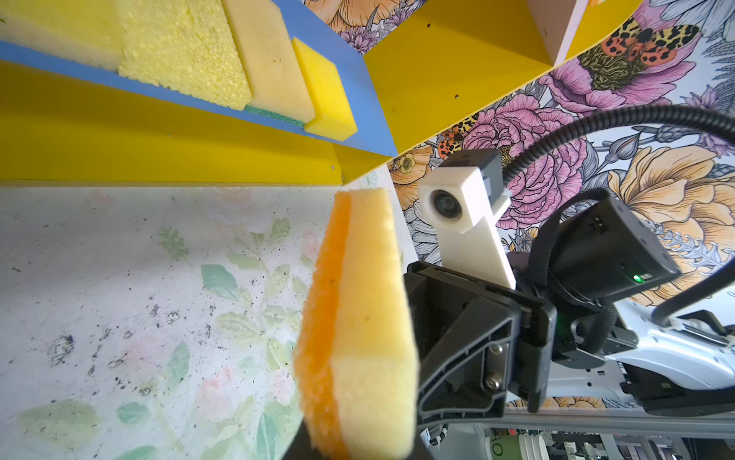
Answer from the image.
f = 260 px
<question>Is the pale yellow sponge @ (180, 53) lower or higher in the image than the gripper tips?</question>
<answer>The pale yellow sponge @ (180, 53) is higher in the image.</answer>
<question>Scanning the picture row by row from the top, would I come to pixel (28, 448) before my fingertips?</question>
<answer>No.</answer>
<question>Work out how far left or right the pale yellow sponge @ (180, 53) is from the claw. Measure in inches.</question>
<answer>Just about 4.2 in to the left.</answer>
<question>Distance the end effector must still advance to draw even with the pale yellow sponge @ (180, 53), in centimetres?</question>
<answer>12.2 cm or so.</answer>
